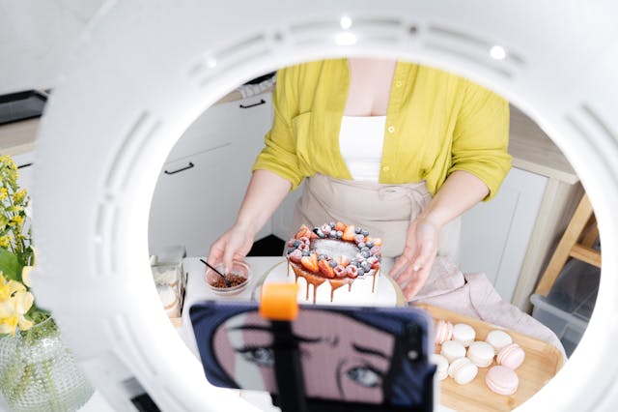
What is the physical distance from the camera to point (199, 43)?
29 centimetres

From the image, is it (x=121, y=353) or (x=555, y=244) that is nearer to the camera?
(x=121, y=353)

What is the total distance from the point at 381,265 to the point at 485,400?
390 millimetres

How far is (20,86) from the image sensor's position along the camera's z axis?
2.15m

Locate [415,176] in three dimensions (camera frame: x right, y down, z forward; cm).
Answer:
(26, -7, 131)

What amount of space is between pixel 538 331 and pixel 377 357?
0.73 meters

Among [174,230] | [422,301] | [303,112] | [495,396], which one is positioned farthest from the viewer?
[174,230]

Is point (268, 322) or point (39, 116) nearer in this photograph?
point (268, 322)

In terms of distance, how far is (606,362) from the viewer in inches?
14.0

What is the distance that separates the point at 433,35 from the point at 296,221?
1234 millimetres

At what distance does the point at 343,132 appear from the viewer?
1.24 meters

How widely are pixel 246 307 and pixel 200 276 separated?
0.79 m

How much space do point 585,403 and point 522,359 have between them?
23.1 inches

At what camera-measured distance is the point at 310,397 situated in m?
0.40

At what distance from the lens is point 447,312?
1003 mm

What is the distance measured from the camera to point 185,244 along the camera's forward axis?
2.42 meters

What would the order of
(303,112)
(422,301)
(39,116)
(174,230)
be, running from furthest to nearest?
(174,230)
(39,116)
(303,112)
(422,301)

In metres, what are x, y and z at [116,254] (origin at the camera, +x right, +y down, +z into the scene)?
(-0.13, 0.03, 0.37)

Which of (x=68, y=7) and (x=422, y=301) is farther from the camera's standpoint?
(x=68, y=7)

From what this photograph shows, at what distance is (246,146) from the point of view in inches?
94.7

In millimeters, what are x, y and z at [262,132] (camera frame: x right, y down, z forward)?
(-211, -333, 2422)

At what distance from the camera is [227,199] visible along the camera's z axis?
8.22ft

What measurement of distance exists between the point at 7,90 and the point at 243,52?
7.17 ft
